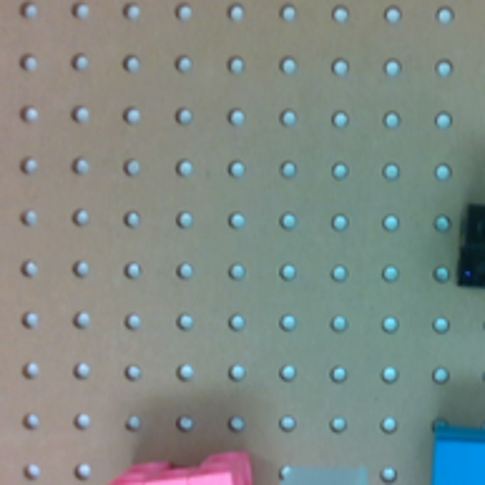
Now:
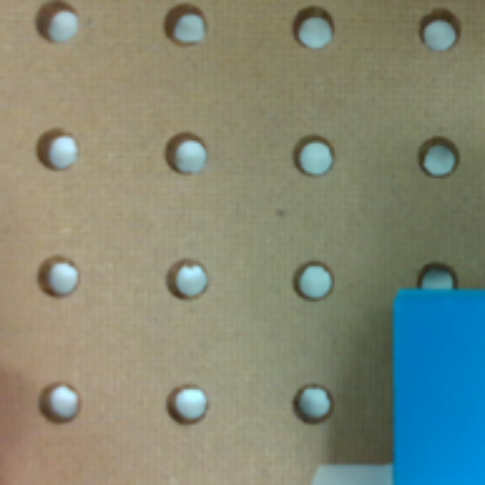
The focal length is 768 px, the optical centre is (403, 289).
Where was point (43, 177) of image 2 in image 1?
[281, 384]
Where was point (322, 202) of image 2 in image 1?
[392, 394]
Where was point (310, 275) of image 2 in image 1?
[387, 422]
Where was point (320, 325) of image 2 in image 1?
[391, 444]
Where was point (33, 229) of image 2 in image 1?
[277, 405]
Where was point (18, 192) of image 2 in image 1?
[271, 390]
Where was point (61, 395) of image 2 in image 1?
[287, 472]
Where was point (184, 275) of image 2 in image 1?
[336, 422]
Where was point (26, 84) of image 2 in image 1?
[275, 347]
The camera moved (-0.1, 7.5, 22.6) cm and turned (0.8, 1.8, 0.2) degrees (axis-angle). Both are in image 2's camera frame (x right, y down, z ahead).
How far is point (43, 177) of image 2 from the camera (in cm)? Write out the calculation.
Match in image 1: (281, 384)
Lens distortion: small
With the camera's turn undone = (281, 384) rotated by (-0.8, -1.8, -0.2) degrees = (256, 396)
Shift in y = 396 − 177 = 219 px
Pixels from centre = 396 − 289 = 107 px
Depth = (focal length × move down − pixels from centre × move ahead) ÷ shift = (768 × 7.5 − 107 × 22.6) ÷ 219 = (5760 − 2418.2) ÷ 219 = 3341.8 ÷ 219 = 15.3 cm
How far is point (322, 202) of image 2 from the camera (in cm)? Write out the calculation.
Match in image 1: (392, 394)
Lens distortion: small
With the camera's turn undone = (392, 394) rotated by (-0.8, -1.8, -0.2) degrees = (368, 405)
Shift in y = 405 − 202 = 203 px
Pixels from centre = 405 − 289 = 116 px
Depth = (focal length × move down − pixels from centre × move ahead) ÷ shift = (768 × 7.5 − 116 × 22.6) ÷ 203 = (5760 − 2621.6) ÷ 203 = 3138.4 ÷ 203 = 15.5 cm
